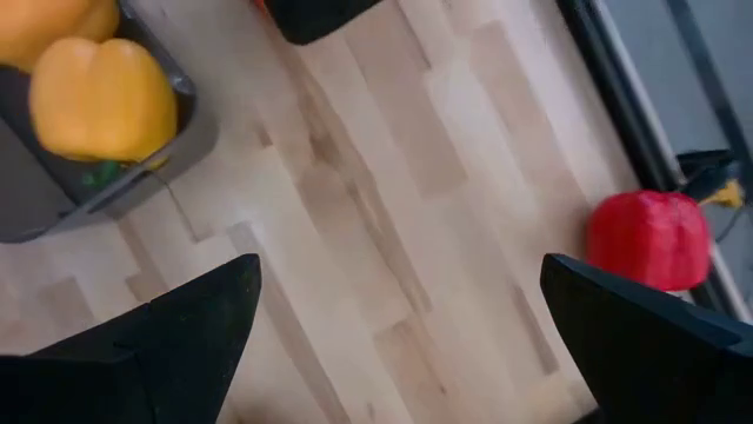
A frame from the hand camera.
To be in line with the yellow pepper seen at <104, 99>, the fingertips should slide 16.7cm left.
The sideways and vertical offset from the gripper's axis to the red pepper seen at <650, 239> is 18.6cm right and 5.9cm down.
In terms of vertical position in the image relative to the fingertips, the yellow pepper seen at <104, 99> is further up.
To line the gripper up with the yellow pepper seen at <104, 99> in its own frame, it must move 3.9cm up.
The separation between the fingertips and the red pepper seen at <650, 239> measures 24.8cm.
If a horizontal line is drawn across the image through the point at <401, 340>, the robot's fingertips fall above it.
